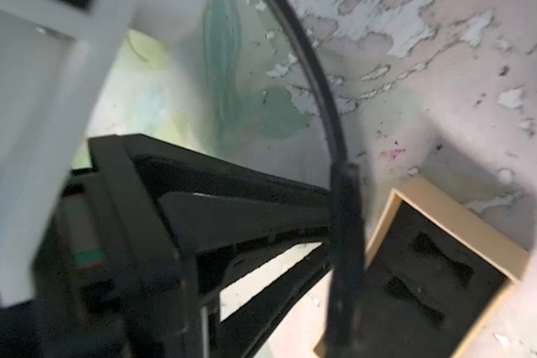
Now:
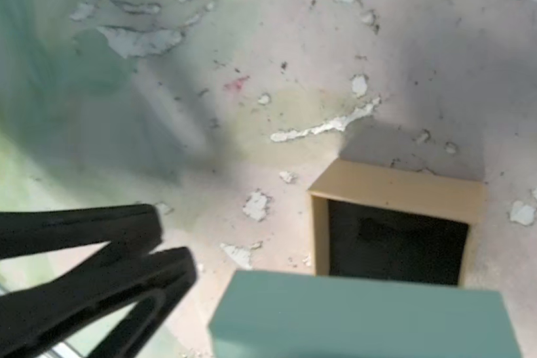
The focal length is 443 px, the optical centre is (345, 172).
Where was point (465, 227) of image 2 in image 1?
moved
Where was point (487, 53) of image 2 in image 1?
out of view
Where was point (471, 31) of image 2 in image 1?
out of view
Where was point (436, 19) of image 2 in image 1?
out of view
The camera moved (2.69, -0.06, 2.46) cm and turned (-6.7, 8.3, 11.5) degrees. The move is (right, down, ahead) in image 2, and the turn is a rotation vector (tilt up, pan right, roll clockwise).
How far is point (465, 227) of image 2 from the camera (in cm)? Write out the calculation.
In image 1: it moved, so can't triangulate
Estimated depth ≈ 13.5 cm
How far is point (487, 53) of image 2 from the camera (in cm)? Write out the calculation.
In image 1: out of view, so can't triangulate
Estimated depth ≈ 12.5 cm
